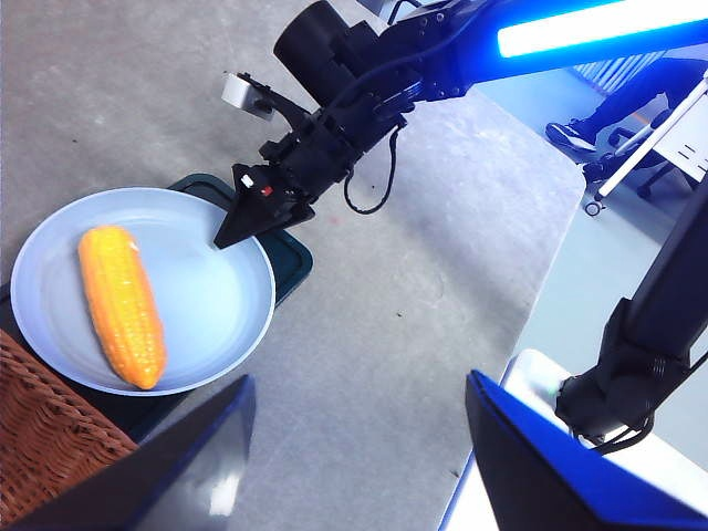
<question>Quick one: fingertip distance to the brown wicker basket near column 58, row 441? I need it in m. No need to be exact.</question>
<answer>0.29 m</answer>
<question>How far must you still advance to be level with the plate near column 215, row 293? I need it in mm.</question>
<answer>328 mm</answer>
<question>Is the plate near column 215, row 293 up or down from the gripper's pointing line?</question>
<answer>down</answer>
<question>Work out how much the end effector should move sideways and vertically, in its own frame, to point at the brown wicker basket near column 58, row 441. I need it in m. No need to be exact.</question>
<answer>left 0.20 m / down 0.15 m</answer>
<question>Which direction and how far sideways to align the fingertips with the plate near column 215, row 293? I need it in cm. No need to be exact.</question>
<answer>left 14 cm</answer>
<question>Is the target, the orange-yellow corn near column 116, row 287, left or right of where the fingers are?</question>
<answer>left</answer>
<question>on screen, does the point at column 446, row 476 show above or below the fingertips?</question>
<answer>below</answer>
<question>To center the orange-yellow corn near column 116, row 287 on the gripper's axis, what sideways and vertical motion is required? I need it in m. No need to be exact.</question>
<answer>left 0.19 m / down 0.08 m</answer>
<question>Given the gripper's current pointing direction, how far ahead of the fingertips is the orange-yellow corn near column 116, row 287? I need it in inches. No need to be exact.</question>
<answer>10 in</answer>
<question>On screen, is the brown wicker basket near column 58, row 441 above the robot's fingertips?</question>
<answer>no</answer>
